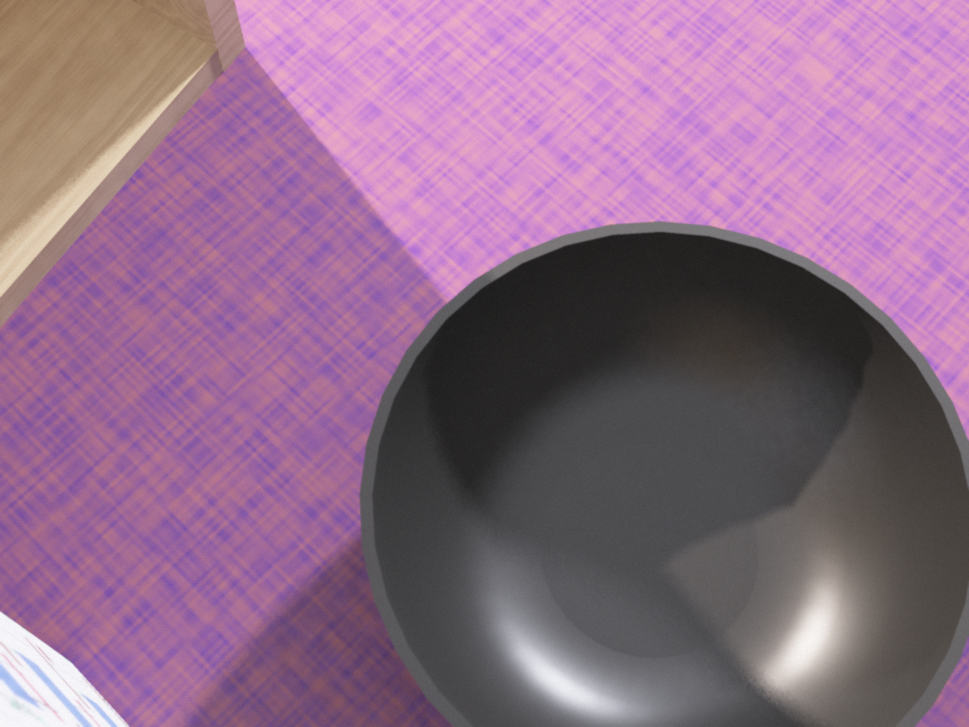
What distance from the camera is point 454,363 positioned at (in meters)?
0.362

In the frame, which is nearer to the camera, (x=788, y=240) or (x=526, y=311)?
(x=526, y=311)

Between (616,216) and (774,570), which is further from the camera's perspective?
(616,216)

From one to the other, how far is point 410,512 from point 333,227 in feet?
0.329

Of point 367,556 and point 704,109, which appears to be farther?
point 704,109

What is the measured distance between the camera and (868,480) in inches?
14.38

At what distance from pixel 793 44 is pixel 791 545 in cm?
16.2

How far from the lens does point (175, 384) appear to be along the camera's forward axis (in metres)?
0.394

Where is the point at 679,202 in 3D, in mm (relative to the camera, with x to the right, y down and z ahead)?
(57, -47, 417)

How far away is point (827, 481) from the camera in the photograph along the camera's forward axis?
37.3cm

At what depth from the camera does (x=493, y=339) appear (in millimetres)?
369

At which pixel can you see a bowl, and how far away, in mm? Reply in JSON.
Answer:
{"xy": [669, 493], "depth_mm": 379}

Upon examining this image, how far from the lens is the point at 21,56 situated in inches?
16.57

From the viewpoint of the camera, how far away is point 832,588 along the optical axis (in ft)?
1.192

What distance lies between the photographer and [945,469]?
344 mm

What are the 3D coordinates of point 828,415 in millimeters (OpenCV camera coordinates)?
(90, 14, 372)

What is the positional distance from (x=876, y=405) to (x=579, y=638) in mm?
97

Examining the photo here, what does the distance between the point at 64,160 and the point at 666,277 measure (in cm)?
17.6
